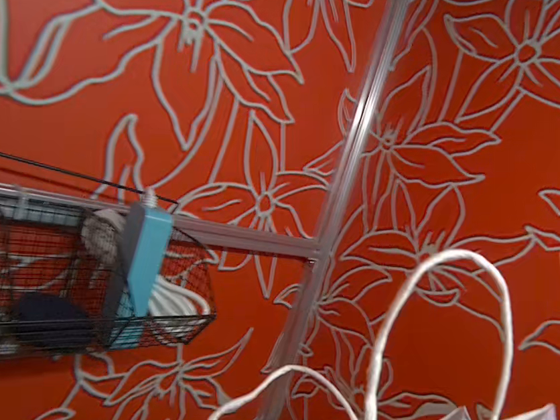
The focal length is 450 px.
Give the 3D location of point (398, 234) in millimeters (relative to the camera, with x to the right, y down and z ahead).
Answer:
(240, 45, 874)

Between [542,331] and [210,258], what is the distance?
0.57 metres

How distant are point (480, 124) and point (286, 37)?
14.65 inches

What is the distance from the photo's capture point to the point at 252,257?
878 millimetres

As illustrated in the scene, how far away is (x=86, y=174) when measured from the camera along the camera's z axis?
25.18 inches

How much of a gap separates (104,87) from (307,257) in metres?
0.49

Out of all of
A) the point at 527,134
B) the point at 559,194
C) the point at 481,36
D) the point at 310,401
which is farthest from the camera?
the point at 310,401

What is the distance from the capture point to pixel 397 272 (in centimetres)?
86.0

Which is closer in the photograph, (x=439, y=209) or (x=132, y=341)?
(x=132, y=341)

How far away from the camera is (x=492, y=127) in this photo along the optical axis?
0.77m

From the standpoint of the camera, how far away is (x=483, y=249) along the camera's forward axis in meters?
0.74

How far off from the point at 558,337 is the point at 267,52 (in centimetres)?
64.8

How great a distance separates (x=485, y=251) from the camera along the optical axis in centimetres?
74.0

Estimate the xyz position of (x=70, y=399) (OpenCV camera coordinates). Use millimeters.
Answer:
(-293, 260, 702)

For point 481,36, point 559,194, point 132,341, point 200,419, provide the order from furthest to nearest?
point 200,419
point 481,36
point 559,194
point 132,341

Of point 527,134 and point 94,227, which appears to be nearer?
point 94,227

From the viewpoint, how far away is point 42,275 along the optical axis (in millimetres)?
615

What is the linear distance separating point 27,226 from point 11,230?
16mm

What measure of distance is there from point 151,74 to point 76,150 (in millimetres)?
135

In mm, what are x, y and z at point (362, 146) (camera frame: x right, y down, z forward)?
(184, -126, 969)

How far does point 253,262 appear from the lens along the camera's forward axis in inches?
34.81

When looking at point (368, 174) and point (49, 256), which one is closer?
point (49, 256)

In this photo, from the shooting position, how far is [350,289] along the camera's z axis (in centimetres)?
93.5
